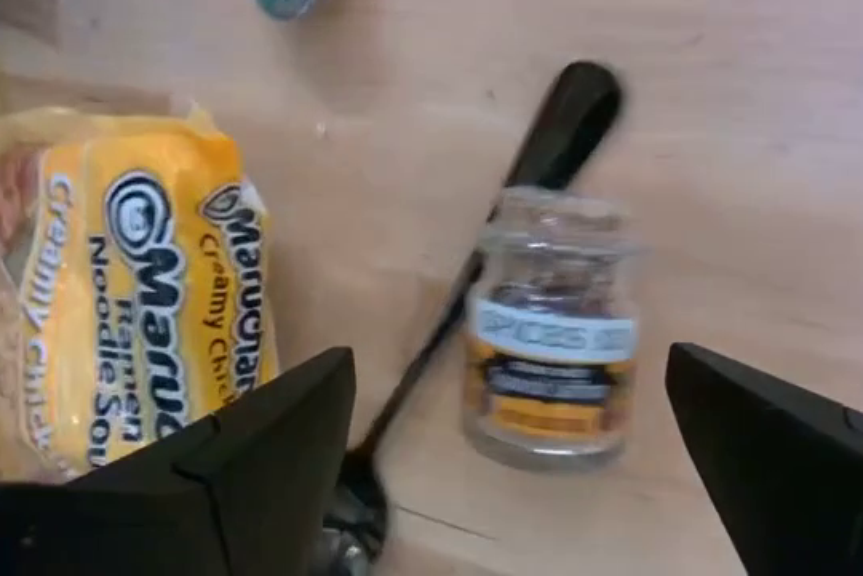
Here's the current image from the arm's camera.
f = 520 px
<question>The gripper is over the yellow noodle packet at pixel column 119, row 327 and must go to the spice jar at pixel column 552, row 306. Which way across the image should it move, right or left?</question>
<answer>Right.</answer>
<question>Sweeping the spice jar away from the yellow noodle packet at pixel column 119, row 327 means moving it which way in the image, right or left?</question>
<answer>Right.</answer>
